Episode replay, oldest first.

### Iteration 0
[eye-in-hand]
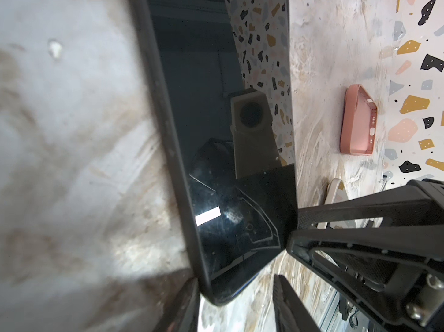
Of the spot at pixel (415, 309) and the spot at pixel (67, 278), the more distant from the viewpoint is the spot at pixel (415, 309).
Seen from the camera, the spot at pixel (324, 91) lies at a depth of 18.5cm.
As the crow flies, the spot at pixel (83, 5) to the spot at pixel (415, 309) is 17.6cm.
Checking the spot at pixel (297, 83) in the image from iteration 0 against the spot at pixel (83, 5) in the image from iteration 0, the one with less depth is the spot at pixel (83, 5) in the image from iteration 0.

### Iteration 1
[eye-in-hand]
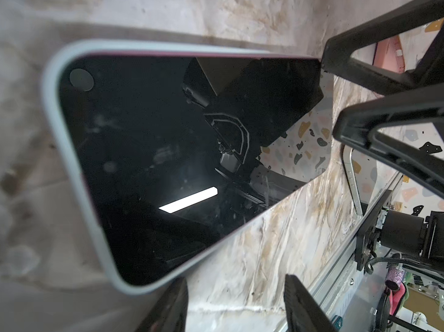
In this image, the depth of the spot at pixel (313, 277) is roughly 20.4cm.
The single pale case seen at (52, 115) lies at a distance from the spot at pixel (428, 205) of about 78.1cm.
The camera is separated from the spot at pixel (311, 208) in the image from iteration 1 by 17.8cm.
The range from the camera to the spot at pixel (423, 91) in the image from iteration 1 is 7.0cm.

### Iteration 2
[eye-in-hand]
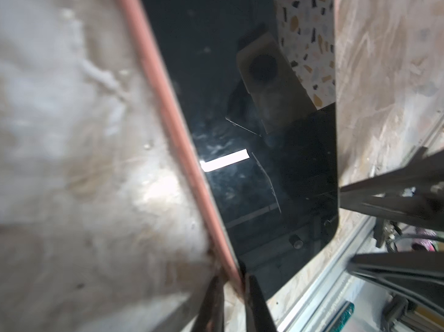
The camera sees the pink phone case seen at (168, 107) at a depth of 6.0cm.
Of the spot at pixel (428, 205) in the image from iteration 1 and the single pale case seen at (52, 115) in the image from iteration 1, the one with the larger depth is the spot at pixel (428, 205) in the image from iteration 1.
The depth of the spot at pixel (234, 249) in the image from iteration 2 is 8.4cm.
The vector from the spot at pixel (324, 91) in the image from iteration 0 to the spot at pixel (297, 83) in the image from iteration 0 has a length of 5.3cm.
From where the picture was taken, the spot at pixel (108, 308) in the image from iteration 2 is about 6.8cm away.
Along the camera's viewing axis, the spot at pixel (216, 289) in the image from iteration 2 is 8.2cm out.
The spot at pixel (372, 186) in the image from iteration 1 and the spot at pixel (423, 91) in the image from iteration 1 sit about 25.8cm from each other.
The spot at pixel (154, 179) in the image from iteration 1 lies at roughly 7.1cm from the camera.
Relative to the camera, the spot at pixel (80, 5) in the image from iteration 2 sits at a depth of 5.0cm.
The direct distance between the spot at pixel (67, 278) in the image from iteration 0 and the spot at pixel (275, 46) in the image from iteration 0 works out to 11.7cm.
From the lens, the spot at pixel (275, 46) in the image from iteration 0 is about 10.0cm away.
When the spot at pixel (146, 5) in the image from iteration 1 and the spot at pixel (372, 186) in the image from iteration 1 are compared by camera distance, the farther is the spot at pixel (372, 186) in the image from iteration 1.
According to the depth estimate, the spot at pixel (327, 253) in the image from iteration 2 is 17.5cm from the camera.
